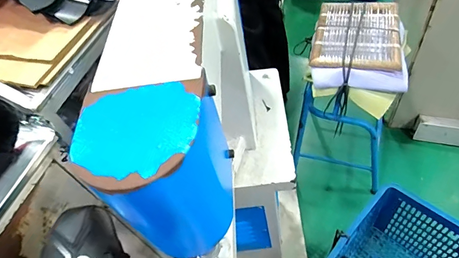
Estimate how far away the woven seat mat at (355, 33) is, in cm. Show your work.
Opposite edges: (312, 37), (400, 37)
Actual size ≈ 25.4 cm
Apparent size = 400 - 312 = 88 px
Focal length ≈ 330 px
Depth = focal length · actual size / apparent size = 330 · 25.4 / 88 = 95.2 cm
